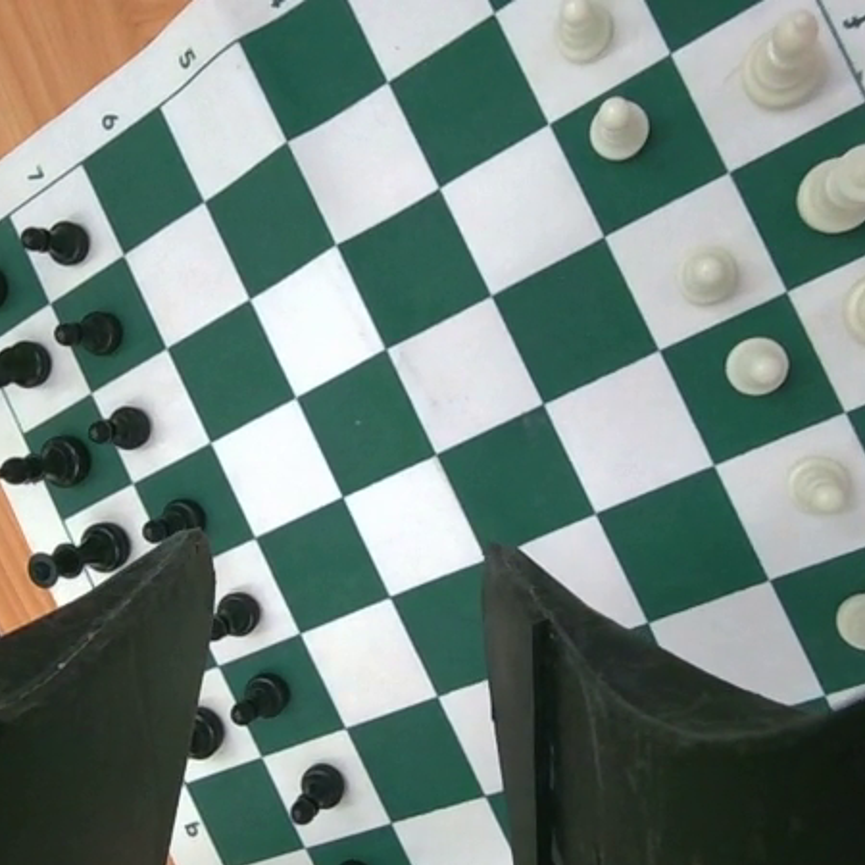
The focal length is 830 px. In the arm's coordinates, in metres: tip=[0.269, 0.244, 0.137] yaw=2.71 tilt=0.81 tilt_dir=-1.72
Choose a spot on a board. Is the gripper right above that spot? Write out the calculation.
Board: at (416, 360)
Where the gripper would land: (467, 474)
Gap right in the image: about -0.017 m
Gap up in the image: about 0.036 m
Image right, in the arm's axes = (cos(yaw), sin(yaw)) = (cos(2.71), sin(2.71)) = (-0.908, 0.418)
Image up, in the arm's axes = (-sin(yaw), cos(yaw)) = (-0.418, -0.908)
Move = gap right * image right + gap up * image up = -0.017 * (-0.908, 0.418) + 0.036 * (-0.418, -0.908) = (0.000, -0.040) m
Goal = tip + move = (0.269, 0.244) + (0.000, -0.040) = (0.269, 0.204) m
Distance to move = sqrt(0.000^2 + (-0.040)^2) = 0.040 m
Lined up (within 0.02 m)? 0.040 >= 0.02, so no
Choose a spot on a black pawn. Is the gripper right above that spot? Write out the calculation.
Black pawn: at (64, 241)
Where the gripper would land: (467, 474)
Gap right in the image: about -0.146 m
Gap up in the image: about 0.079 m
Image right, in the arm's axes = (cos(yaw), sin(yaw)) = (cos(2.71), sin(2.71)) = (-0.908, 0.418)
Image up, in the arm's axes = (-sin(yaw), cos(yaw)) = (-0.418, -0.908)
Move = gap right * image right + gap up * image up = -0.146 * (-0.908, 0.418) + 0.079 * (-0.418, -0.908) = (0.100, -0.133) m
Goal = tip + move = (0.269, 0.244) + (0.100, -0.133) = (0.369, 0.111) m
Distance to move = sqrt(0.100^2 + (-0.133)^2) = 0.166 m
Lined up (within 0.02 m)? 0.166 >= 0.02, so no
